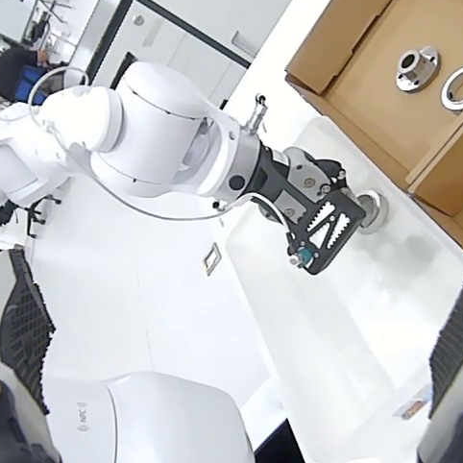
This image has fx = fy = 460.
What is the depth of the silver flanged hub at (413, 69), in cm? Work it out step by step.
Physical size ≈ 5.8 cm
Edges: (397, 86), (434, 49)
Size in the image = √((434 − 397)² + (86 − 49)²) = 52 px
Distance = focal length × physical size / size in the image = 460 × 5.8 / 52 = 51.3 cm
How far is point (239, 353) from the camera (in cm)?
180.0
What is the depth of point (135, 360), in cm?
255.9
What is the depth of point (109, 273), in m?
3.330
